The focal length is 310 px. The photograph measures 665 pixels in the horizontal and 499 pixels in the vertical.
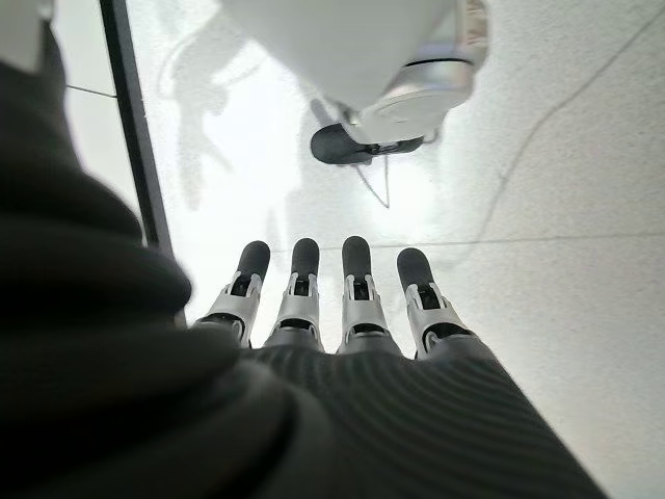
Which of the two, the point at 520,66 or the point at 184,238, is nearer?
the point at 520,66

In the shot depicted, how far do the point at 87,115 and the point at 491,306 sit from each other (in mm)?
703

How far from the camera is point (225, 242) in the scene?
61.0cm

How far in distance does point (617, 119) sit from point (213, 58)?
63.2cm

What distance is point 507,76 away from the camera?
45.6cm

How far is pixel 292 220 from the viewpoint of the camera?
22.89 inches

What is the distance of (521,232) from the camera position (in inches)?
19.74

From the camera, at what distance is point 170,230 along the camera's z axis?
2.031 feet

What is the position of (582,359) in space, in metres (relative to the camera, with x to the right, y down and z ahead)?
(0.475, 0.184, 0.522)

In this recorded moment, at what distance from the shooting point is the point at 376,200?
0.543 m

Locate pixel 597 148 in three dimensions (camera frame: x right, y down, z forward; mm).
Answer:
(433, -154, 449)

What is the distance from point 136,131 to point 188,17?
21.1cm

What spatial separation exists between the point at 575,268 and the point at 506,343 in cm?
16.6

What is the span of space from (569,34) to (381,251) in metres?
0.410

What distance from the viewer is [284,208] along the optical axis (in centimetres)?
57.7

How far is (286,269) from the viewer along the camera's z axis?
0.611 m

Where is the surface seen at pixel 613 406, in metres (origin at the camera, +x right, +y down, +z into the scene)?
(0.541, 0.272, 0.526)

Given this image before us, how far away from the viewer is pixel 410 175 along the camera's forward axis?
52.1cm

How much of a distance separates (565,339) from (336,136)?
0.517 metres
